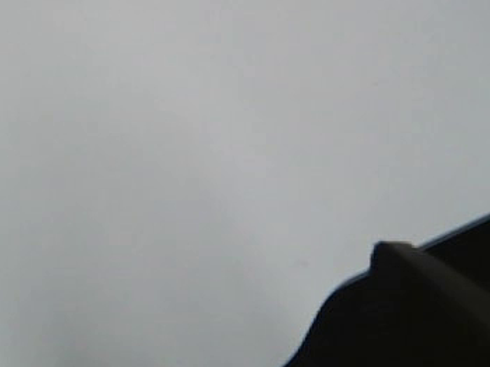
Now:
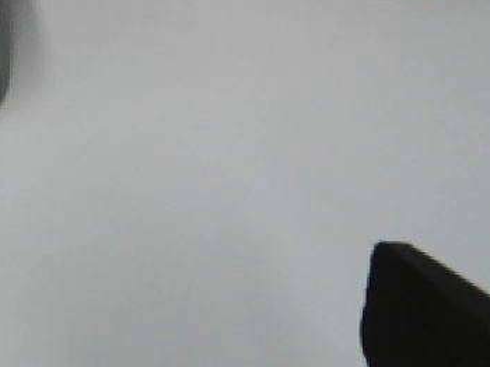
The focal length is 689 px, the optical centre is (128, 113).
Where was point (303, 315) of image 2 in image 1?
[213, 209]
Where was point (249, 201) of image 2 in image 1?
[149, 96]
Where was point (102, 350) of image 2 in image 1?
[13, 278]
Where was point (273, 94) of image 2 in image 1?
out of view
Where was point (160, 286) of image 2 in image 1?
[65, 201]
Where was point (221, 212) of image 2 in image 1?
[121, 112]
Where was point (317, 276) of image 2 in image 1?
[223, 167]
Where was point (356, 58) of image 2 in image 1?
out of view
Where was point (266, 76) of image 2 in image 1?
out of view
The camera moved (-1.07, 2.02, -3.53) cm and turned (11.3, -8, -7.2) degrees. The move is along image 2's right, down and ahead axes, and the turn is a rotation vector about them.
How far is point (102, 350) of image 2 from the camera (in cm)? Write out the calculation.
Same point in image 1: (13, 278)
Lens distortion: small
With the camera's turn undone = (13, 278) rotated by (-11.3, 8, 7.2) degrees = (76, 416)
Shift in y = 416 - 350 = 66 px
Pixels from centre = 416 - 113 = 303 px
Depth = (focal length * move down - pixels from centre * move ahead) / shift = (689 * 2.02 - 303 * (-3.53)) / 66 = (1391.78 - (-1069.59)) / 66 = 2461.37 / 66 = 37.3 cm
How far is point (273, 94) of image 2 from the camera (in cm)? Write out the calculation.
Same point in image 1: out of view, so can't triangulate
Depth by eye ≈ 48.3 cm
